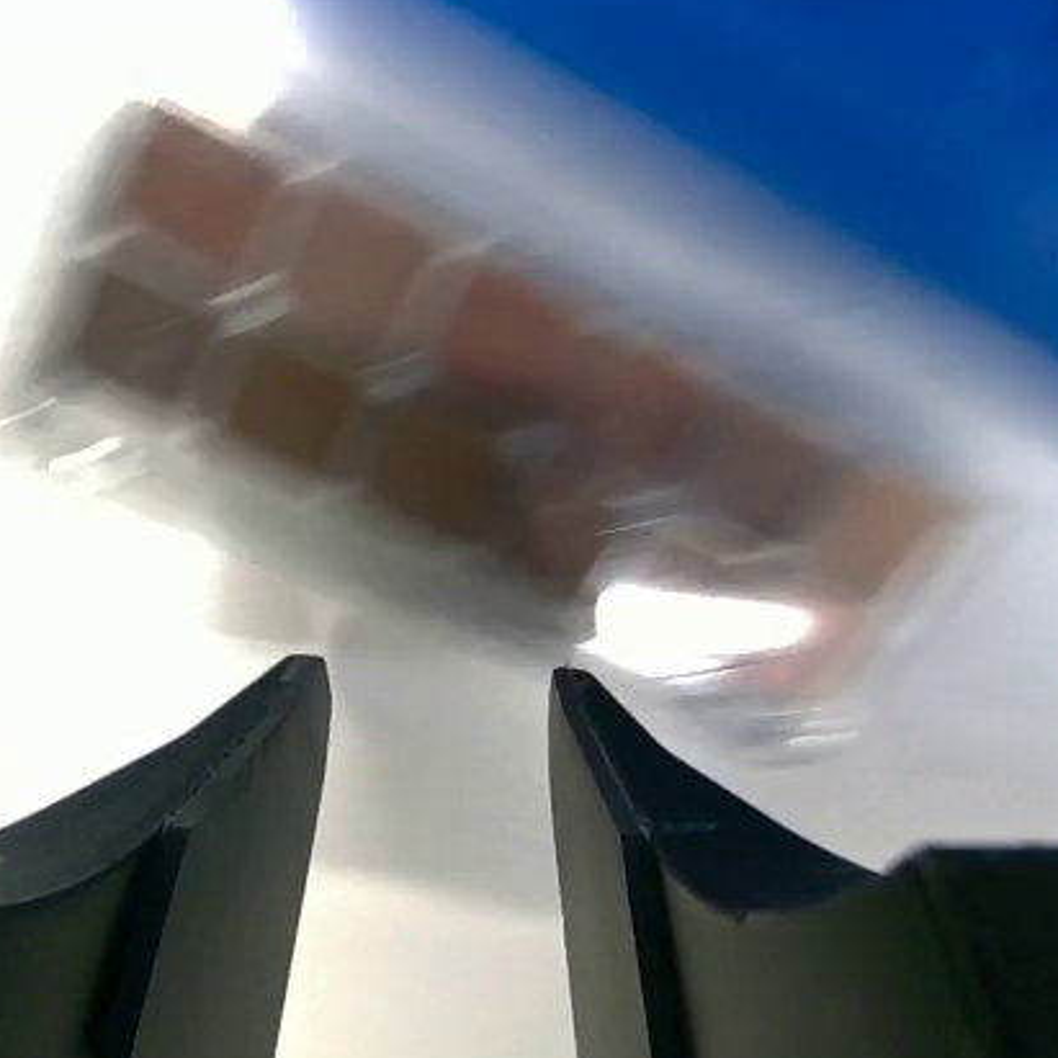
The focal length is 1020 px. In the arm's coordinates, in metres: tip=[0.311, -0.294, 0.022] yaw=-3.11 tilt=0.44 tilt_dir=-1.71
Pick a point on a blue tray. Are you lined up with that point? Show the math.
Blue tray: at (953, 99)
Going straight down, the gripper lands at: (428, 656)
Gap right in the picture ≈ 0.065 m
Gap up in the picture ≈ 0.079 m
Picture right, in the arm's axes = (cos(yaw), sin(yaw)) = (cos(-3.11), sin(-3.11)) = (-1.000, -0.032)
Picture up, in the arm's axes = (-sin(yaw), cos(yaw)) = (0.032, -1.000)
Move = gap right · picture right + gap up · picture up = 0.065 · (-1.000, -0.032) + 0.079 · (0.032, -1.000) = (-0.062, -0.081) m
Target = tip + move = (0.311, -0.294) + (-0.062, -0.081) = (0.249, -0.375) m
Length of the move = √((-0.062)² + (-0.081)²) = 0.102 m
Lined up (within 0.02 m)? 0.102 ≥ 0.02, so no
